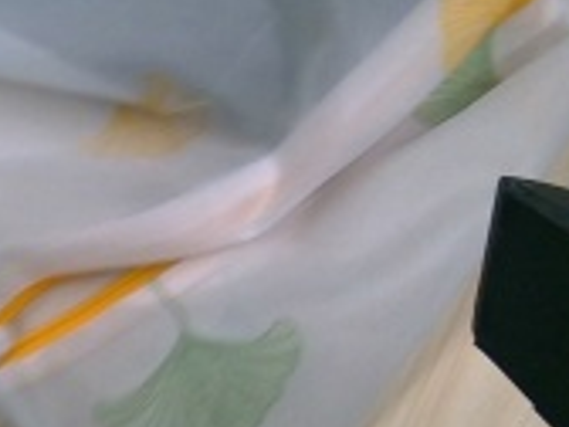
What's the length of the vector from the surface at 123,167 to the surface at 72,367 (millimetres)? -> 67 mm.
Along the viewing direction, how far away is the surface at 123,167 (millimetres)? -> 232 mm.
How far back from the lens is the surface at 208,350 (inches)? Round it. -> 8 in.
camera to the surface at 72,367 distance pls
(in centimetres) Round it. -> 20 cm.
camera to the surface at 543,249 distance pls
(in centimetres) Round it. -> 10 cm.
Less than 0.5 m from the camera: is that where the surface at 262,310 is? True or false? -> True.
